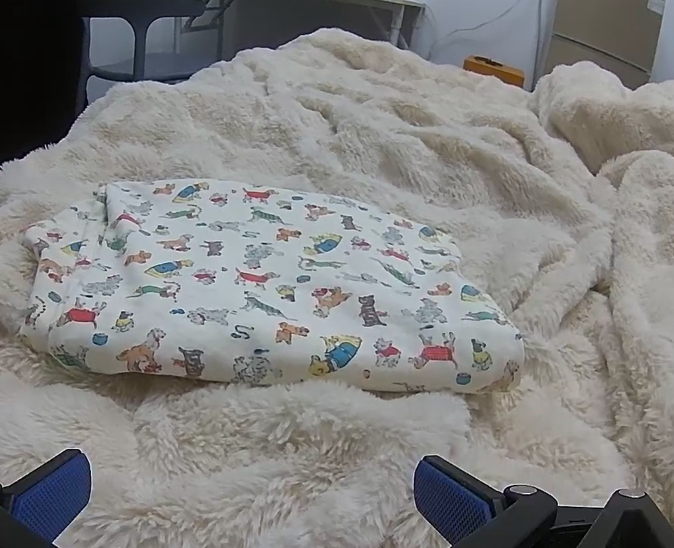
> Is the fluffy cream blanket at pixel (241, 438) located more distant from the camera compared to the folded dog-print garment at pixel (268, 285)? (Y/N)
N
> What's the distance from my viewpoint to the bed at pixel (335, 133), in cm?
~59.3 cm
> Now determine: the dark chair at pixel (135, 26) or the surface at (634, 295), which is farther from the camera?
The dark chair at pixel (135, 26)
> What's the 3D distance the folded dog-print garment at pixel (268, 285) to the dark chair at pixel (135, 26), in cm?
~122.9 cm
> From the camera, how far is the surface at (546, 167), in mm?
~576 mm
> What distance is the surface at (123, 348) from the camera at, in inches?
~9.4 in
